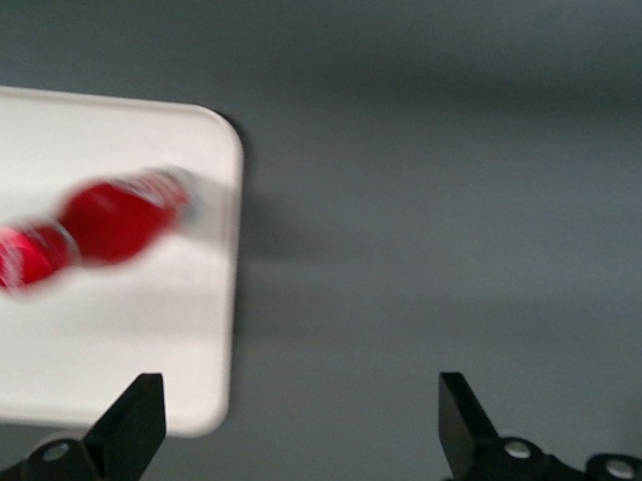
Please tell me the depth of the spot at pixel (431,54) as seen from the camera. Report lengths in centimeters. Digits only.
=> 35.1
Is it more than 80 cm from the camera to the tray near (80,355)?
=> no
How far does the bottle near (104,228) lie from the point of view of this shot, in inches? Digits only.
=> 9.6
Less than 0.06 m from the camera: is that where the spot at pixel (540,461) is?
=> no
